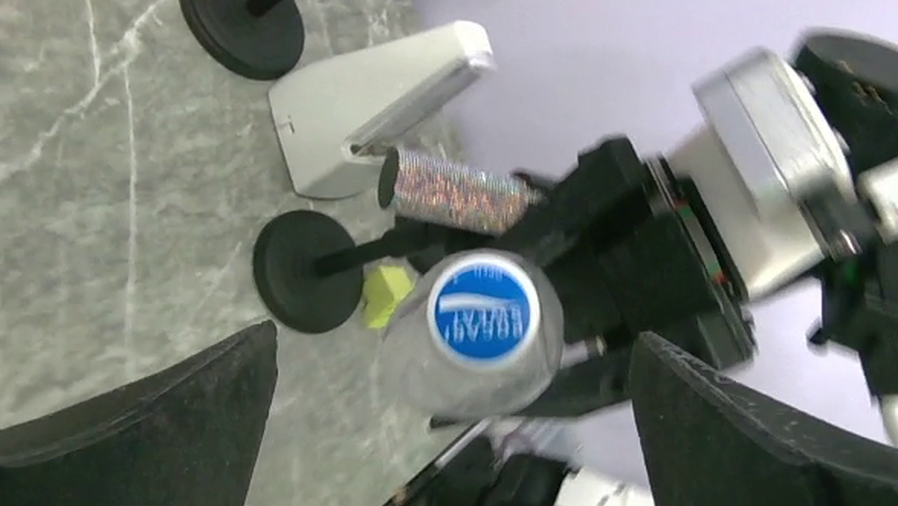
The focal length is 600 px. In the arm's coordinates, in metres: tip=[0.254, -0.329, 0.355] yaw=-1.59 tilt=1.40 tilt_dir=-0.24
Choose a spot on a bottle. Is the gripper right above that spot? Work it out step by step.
Bottle: pixel (471, 350)
Spot straight below the gripper: (453, 340)
Offset right in the picture ≈ 0.004 m
Offset up in the picture ≈ -0.002 m
Picture right, in the arm's axes = (cos(yaw), sin(yaw)) = (cos(-1.59), sin(-1.59)) = (-0.019, -1.000)
Picture up, in the arm's axes = (-sin(yaw), cos(yaw)) = (1.000, -0.019)
Move = offset right · picture right + offset up · picture up = 0.004 · (-0.019, -1.000) + (-0.002) · (1.000, -0.019) = (-0.002, -0.004) m
Target = tip + move = (0.254, -0.329) + (-0.002, -0.004) = (0.252, -0.333) m
Distance to move = √((-0.002)² + (-0.004)²) = 0.004 m
Lined up (within 0.02 m)? 0.004 < 0.02, so yes
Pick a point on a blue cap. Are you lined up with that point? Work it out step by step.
Blue cap: pixel (484, 304)
Spot straight below the gripper: (453, 340)
Offset right in the picture ≈ 0.003 m
Offset up in the picture ≈ 0.009 m
Picture right, in the arm's axes = (cos(yaw), sin(yaw)) = (cos(-1.59), sin(-1.59)) = (-0.019, -1.000)
Picture up, in the arm's axes = (-sin(yaw), cos(yaw)) = (1.000, -0.019)
Move = offset right · picture right + offset up · picture up = 0.003 · (-0.019, -1.000) + 0.009 · (1.000, -0.019) = (0.009, -0.003) m
Target = tip + move = (0.254, -0.329) + (0.009, -0.003) = (0.263, -0.332) m
Distance to move = √(0.009² + (-0.003)²) = 0.009 m
Lined up (within 0.02 m)? 0.009 < 0.02, so yes
